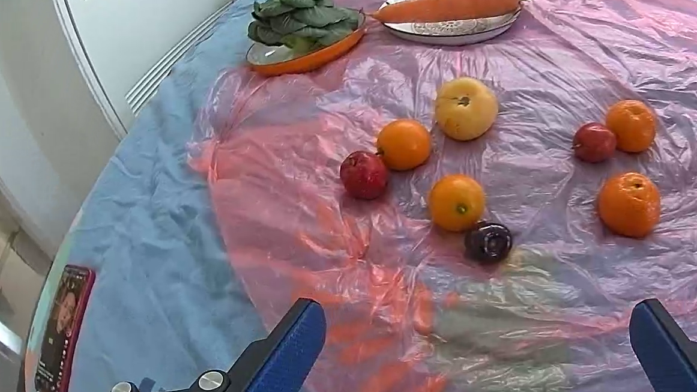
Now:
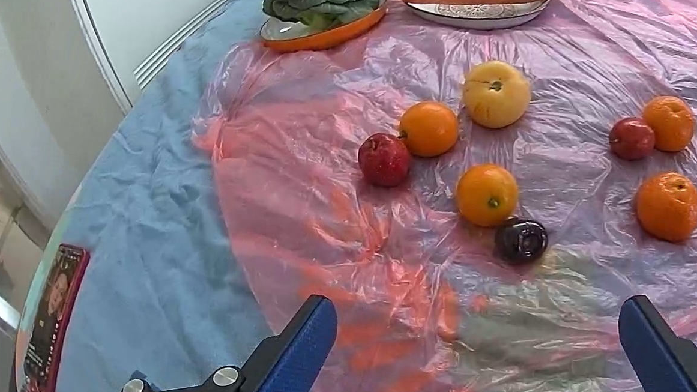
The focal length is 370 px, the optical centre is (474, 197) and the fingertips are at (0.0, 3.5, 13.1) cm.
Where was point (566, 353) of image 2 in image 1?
[530, 342]
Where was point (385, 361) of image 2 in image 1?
[368, 354]
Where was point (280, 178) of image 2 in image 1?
[270, 196]
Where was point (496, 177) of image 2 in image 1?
[462, 187]
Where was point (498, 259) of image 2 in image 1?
[468, 260]
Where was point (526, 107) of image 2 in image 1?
[493, 119]
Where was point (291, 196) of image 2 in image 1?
[281, 211]
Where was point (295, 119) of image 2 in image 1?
[282, 141]
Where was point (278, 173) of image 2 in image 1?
[269, 191]
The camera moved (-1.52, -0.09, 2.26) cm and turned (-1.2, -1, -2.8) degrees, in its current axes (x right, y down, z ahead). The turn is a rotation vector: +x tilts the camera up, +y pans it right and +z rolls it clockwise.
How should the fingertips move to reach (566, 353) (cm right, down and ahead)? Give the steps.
Same point in image 1: (530, 342)
Lens distortion: too large to triangulate
Depth by eye ≈ 16.8 cm
Right of the camera ≈ 4.6 cm
Down from the camera ≈ 7.8 cm
From the fingertips = (right, down, depth) - fingertips = (4.6, 7.8, 16.8) - (0.0, 3.5, 13.1) = (4.6, 4.3, 3.7) cm
If I closed now, would that point be between the fingertips? no
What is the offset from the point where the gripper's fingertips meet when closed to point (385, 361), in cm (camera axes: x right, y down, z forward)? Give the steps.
Same point in image 1: (368, 354)
Lens distortion: significant, but it mostly cancels in the depth
Without the rotation = (368, 354) rotated by (1.2, 1, 2.8) degrees = (369, 339)
Shift in y = 339 - 361 = -22 px
Pixels from centre = 339 - 197 = 142 px
Depth = (focal length · move down - pixels from centre · move ahead) / shift = (370 · (-0.09) - 142 · 2.26) / (-22) = (-33.3 - 320.92) / (-22) = -354.22 / (-22) = 16.1 cm
Right of the camera ≈ -4.3 cm
Down from the camera ≈ 7.9 cm
From the fingertips = (right, down, depth) - fingertips = (-4.3, 7.9, 16.1) - (0.0, 3.5, 13.1) = (-4.3, 4.4, 3.0) cm
If I closed now, would that point be between the fingertips? no
